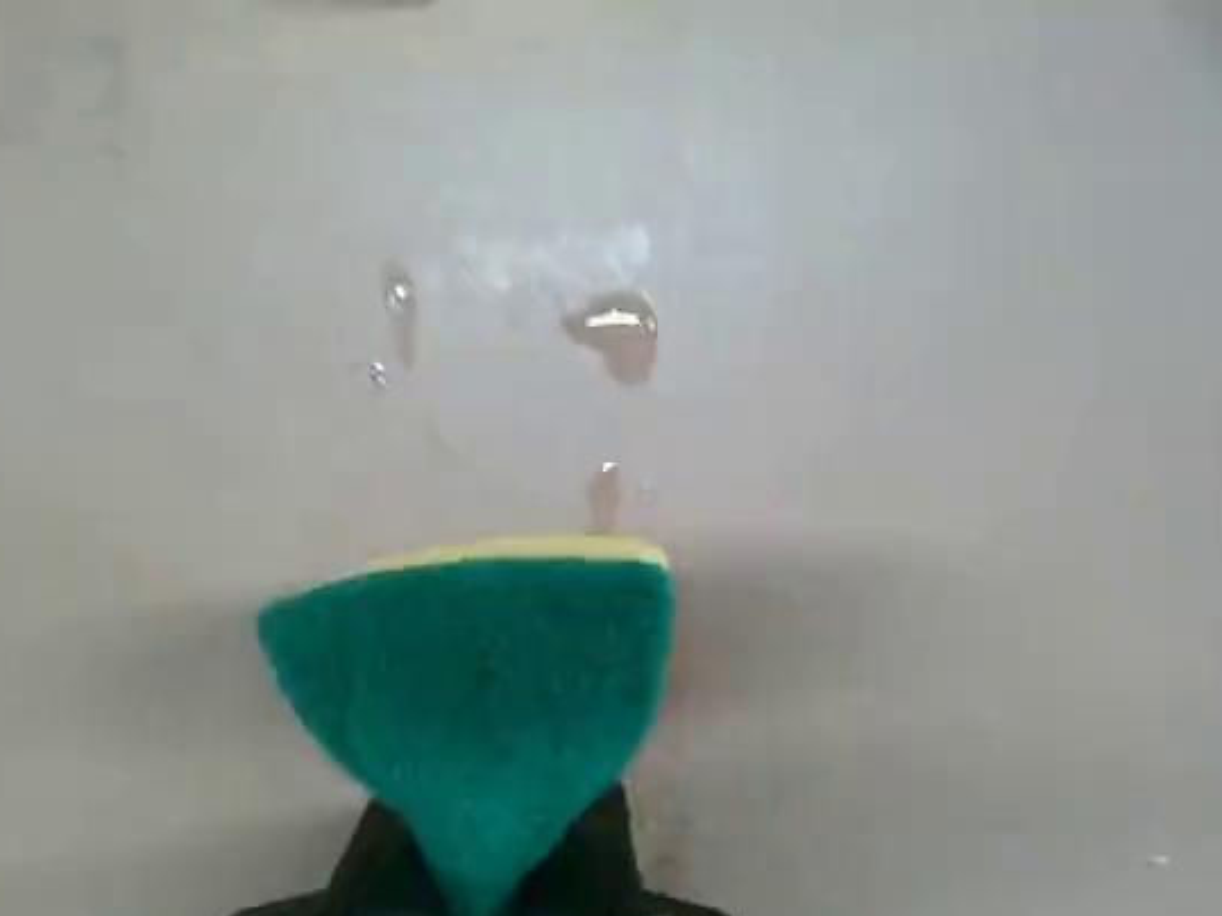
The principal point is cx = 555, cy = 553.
What would the coordinates of the sponge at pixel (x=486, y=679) be in the camera's reference frame (x right, y down, z forward), in cm?
[-1.0, 1.8, 12.8]
Estimate where the small drop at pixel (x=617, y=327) is relative to the camera in 3D, returning x, y, z in cm with axes x right, y down, z forward.
[1.3, -4.8, 18.6]
